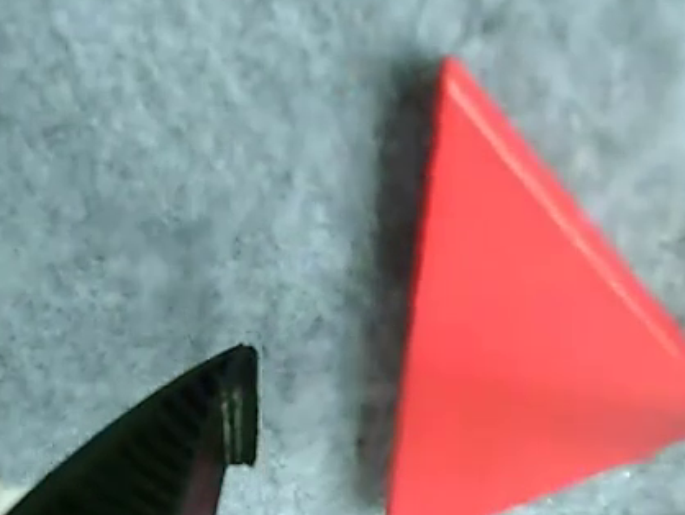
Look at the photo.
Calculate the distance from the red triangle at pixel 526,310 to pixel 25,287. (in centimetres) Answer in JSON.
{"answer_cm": 8.5}
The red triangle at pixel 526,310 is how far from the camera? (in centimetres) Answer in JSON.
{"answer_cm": 10.4}
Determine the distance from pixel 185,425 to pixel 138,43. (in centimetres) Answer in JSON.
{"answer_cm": 5.3}
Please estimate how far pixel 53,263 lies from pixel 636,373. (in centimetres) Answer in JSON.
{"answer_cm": 9.3}
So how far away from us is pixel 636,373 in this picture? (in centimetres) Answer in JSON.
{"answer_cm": 10.7}
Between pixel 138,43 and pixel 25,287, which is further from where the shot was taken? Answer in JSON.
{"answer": "pixel 25,287"}
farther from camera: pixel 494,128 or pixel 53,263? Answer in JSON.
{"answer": "pixel 53,263"}
